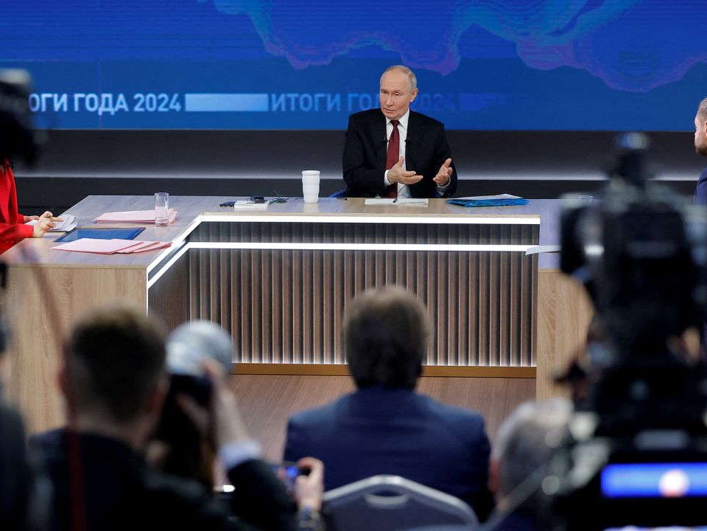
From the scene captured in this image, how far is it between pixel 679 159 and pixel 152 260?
18.5ft

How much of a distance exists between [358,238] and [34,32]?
4177 mm

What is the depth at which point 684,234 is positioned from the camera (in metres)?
2.64

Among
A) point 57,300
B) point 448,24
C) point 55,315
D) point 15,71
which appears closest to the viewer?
point 55,315

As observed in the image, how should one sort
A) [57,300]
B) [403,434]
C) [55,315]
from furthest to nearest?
[57,300] > [403,434] > [55,315]

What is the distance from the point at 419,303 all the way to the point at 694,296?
231 cm

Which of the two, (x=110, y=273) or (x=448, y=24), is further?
(x=448, y=24)

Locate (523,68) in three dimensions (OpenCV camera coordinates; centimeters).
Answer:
(98, -113, 1306)

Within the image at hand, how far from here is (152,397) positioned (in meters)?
3.22

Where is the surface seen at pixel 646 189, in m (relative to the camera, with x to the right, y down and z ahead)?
(0.36, -0.09, 2.81)

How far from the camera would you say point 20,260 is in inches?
312

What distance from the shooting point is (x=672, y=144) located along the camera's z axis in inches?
511

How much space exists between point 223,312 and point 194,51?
3.53 metres

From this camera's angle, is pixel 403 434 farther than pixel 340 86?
No

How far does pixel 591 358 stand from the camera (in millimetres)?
2631

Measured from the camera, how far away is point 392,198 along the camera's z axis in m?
10.6

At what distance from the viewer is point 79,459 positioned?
3.00 metres

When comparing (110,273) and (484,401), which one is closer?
(110,273)

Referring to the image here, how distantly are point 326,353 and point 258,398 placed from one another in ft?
2.41

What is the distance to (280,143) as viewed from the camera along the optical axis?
13364 mm

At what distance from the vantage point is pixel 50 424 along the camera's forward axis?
805 centimetres

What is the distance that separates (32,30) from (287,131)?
164cm

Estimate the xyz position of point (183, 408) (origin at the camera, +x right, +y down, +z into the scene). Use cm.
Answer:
(-26, 21, 341)
